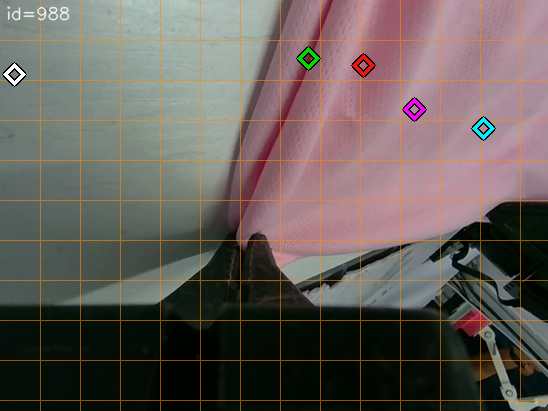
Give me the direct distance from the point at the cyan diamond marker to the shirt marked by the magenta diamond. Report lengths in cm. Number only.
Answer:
6.7
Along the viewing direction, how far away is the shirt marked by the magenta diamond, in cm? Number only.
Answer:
14.6
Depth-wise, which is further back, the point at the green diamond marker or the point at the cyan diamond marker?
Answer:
point at the cyan diamond marker
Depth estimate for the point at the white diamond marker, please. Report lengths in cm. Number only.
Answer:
6.6
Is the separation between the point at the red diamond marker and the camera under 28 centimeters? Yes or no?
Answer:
Yes.
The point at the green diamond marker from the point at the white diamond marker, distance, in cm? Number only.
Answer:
6.9
